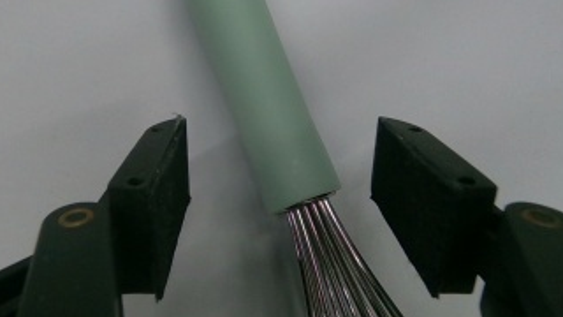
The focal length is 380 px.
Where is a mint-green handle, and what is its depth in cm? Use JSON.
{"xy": [285, 152], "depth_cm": 10.6}
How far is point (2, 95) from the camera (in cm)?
13.5
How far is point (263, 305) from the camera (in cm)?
12.3
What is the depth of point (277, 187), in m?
0.106
